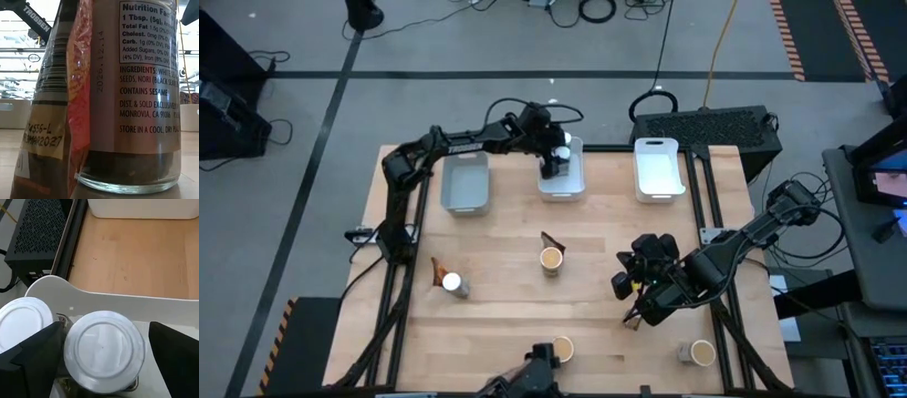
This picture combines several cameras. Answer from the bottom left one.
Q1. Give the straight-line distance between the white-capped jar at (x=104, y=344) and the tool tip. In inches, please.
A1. 0.9 inches

